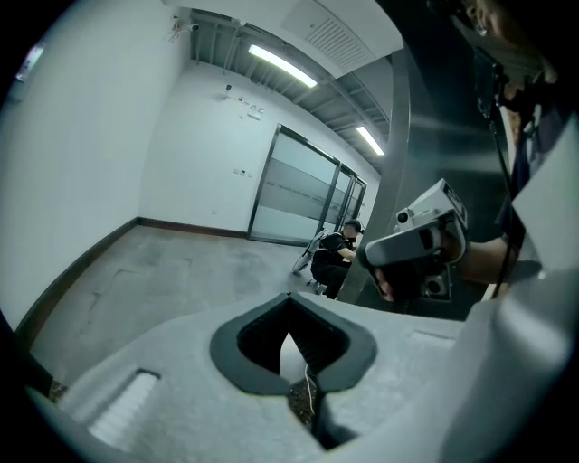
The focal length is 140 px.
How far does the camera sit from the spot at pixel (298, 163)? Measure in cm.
~301.9 centimeters
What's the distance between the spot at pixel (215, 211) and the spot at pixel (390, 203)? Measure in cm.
~261.1 centimeters
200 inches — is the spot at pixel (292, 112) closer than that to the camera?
Yes
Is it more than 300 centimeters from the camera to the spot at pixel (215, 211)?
No
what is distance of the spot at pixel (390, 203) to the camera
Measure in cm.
~52.3 centimeters
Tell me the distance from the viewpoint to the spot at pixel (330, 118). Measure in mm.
~2728 millimeters
